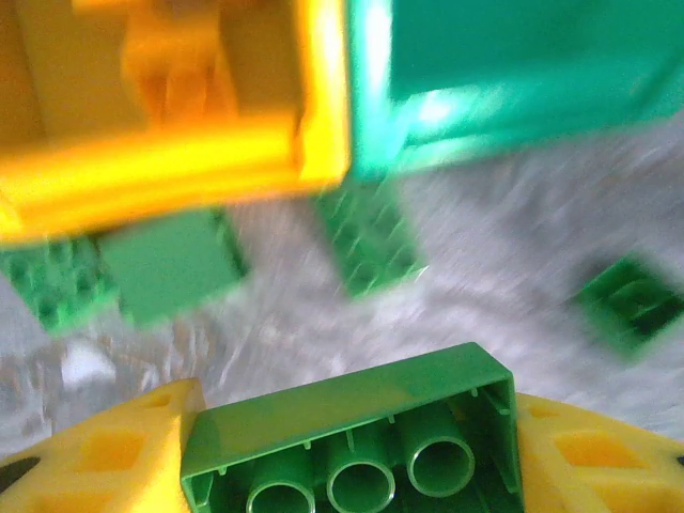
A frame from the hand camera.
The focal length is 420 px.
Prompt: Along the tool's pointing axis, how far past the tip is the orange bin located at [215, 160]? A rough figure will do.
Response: 6 centimeters

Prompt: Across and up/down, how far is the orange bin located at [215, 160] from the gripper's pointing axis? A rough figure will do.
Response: left 4 centimeters; up 4 centimeters

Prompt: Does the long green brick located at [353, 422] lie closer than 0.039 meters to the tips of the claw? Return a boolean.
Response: true

